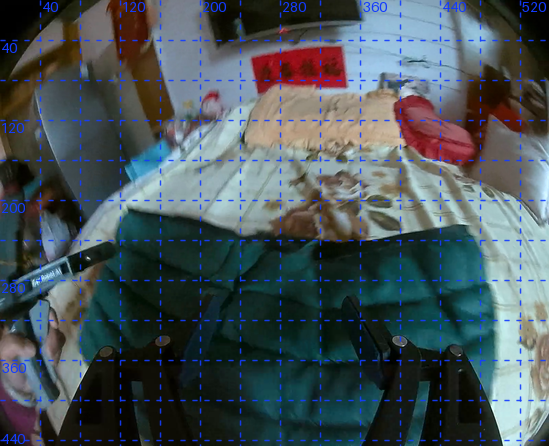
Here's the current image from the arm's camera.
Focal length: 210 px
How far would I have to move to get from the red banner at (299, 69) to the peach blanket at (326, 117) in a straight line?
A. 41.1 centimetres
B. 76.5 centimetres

A

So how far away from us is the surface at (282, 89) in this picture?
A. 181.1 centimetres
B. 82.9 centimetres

B

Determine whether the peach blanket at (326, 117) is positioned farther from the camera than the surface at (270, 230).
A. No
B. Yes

B

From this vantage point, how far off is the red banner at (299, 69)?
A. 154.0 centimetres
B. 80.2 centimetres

B

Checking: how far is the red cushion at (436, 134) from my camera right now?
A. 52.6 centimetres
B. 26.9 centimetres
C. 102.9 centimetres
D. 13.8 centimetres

A

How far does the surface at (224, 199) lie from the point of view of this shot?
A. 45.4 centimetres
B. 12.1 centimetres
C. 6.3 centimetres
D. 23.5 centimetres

A

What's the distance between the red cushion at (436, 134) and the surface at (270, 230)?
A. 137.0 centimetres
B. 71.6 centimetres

B

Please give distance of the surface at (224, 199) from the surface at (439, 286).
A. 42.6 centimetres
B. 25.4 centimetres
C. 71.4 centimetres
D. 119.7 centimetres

A

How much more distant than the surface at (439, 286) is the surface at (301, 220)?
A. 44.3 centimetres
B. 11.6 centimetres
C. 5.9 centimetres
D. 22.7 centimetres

D

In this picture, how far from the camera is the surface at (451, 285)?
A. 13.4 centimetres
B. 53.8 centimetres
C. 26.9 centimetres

A

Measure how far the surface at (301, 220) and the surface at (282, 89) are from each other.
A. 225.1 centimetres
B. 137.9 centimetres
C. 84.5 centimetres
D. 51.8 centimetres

C

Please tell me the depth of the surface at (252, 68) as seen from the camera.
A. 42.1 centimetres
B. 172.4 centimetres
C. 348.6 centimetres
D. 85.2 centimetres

D

